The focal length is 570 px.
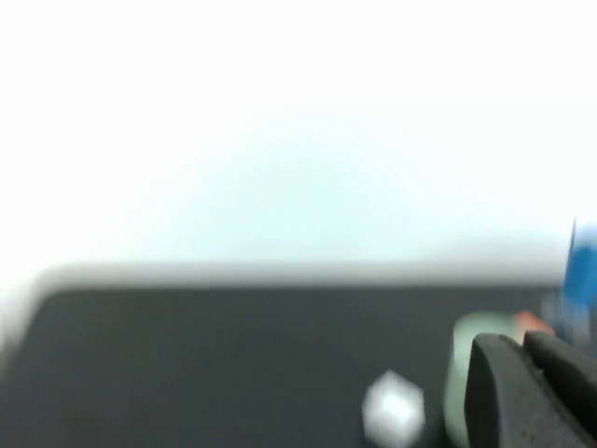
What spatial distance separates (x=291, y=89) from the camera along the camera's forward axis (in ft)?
1.871

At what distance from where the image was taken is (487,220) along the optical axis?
696mm

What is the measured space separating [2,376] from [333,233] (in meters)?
0.366

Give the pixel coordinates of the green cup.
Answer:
(459,374)

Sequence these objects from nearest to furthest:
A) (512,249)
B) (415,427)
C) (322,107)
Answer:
1. (415,427)
2. (322,107)
3. (512,249)

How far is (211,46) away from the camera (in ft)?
1.768

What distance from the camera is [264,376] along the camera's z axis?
50.1cm

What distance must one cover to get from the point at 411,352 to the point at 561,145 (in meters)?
0.307

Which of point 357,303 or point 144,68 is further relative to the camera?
point 357,303

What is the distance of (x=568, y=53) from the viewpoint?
1.963 feet

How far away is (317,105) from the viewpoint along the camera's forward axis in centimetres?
58.3

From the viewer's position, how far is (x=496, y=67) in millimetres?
593

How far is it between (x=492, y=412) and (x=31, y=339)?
0.509m

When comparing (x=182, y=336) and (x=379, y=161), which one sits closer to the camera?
(x=182, y=336)

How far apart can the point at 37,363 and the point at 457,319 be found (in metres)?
0.409

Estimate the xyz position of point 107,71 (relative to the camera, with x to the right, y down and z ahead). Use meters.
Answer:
(-0.180, -0.148, 0.535)

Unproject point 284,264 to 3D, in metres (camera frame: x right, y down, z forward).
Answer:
(-0.020, 0.042, 0.674)

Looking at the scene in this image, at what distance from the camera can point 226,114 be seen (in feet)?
1.882
